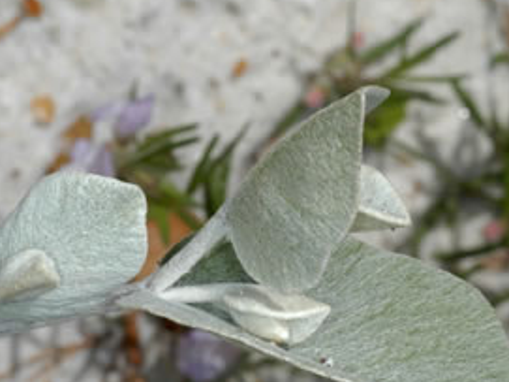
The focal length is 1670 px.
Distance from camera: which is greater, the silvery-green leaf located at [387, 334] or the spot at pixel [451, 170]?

The spot at pixel [451, 170].

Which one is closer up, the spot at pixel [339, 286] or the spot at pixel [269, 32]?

The spot at pixel [339, 286].

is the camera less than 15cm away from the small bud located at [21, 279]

No.

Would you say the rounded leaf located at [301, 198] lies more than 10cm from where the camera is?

Yes.

